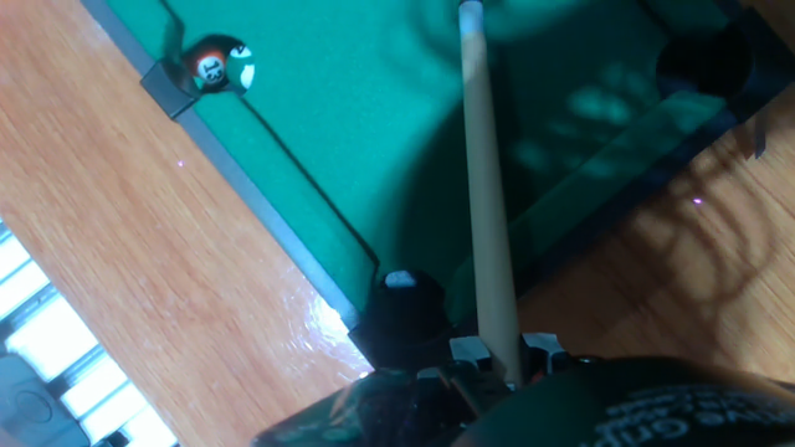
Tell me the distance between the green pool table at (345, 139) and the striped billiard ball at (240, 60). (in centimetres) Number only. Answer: 7.6
